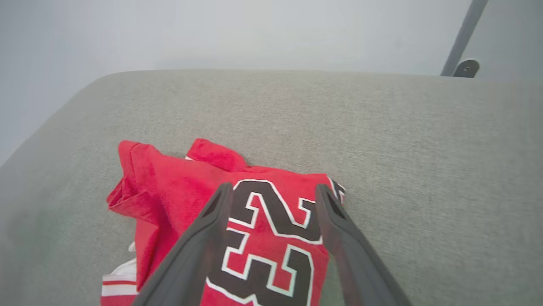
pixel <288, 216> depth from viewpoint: 6.3 in.
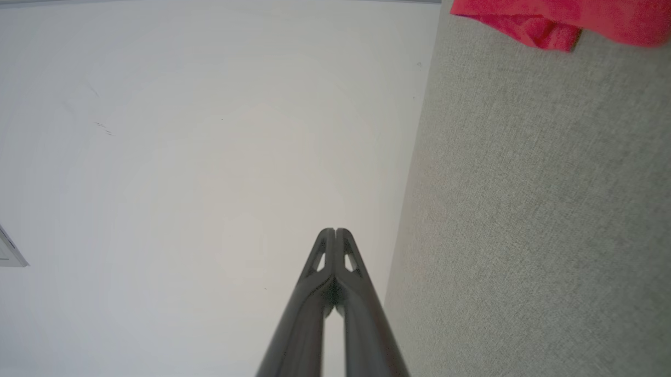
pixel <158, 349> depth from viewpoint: 35.6 in.
